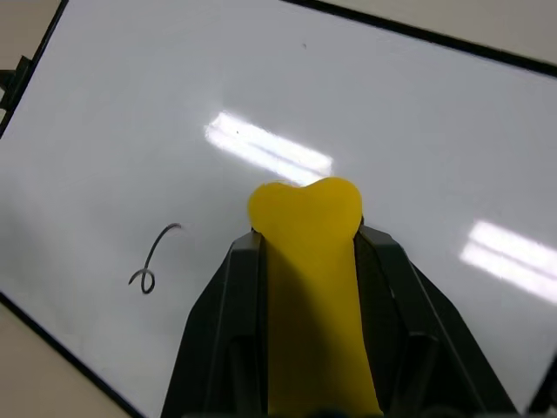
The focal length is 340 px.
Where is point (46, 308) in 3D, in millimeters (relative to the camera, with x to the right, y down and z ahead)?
(-122, 54, 183)

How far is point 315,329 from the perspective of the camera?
0.088 metres

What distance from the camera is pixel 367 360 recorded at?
0.278 ft

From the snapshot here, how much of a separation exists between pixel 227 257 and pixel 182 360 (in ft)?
0.096

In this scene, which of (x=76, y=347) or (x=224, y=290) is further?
(x=76, y=347)

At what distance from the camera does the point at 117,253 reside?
17.2cm

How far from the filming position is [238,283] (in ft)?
0.233

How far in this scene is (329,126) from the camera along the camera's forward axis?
14.6 cm

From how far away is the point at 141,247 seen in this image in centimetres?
16.8

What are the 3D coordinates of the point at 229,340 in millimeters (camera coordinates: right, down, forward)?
(-8, 24, 61)

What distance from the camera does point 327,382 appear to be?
86mm

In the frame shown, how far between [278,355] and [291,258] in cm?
2.5

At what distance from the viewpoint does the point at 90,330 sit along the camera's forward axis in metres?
0.172

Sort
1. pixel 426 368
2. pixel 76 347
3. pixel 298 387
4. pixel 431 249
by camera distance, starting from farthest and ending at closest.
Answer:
1. pixel 76 347
2. pixel 431 249
3. pixel 298 387
4. pixel 426 368

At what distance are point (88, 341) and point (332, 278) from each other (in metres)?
0.145

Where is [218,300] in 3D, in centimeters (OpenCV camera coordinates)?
(-1.1, 1.8, 6.9)

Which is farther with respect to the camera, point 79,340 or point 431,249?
point 79,340

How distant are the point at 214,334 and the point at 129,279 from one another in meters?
0.121

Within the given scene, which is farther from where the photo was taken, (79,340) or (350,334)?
(79,340)

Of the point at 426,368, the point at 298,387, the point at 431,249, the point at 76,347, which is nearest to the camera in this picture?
the point at 426,368

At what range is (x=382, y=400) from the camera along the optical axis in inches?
2.84

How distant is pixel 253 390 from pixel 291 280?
0.031 m

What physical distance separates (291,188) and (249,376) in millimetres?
52
